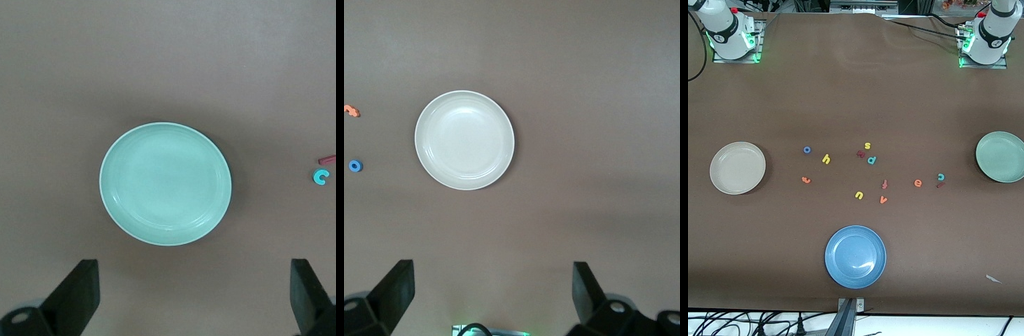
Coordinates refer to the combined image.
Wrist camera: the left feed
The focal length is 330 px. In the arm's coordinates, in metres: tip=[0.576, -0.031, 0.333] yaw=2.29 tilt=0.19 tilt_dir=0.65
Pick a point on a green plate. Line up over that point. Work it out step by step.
Green plate: pixel (165, 183)
Spot straight below the gripper: (212, 122)
Offset right in the image ≈ -0.073 m
Offset up in the image ≈ -0.094 m
Image right, in the arm's axes = (cos(yaw), sin(yaw)) = (cos(2.29), sin(2.29)) = (-0.659, 0.752)
Image up, in the arm's axes = (-sin(yaw), cos(yaw)) = (-0.752, -0.659)
Move = offset right * image right + offset up * image up = -0.073 * (-0.659, 0.752) + (-0.094) * (-0.752, -0.659) = (0.119, 0.007) m
Goal = tip + move = (0.576, -0.031) + (0.119, 0.007) = (0.695, -0.024) m
Length of the move = sqrt(0.119^2 + 0.007^2) = 0.119 m
Lined up already (within 0.02 m)? 0.119 >= 0.02, so no
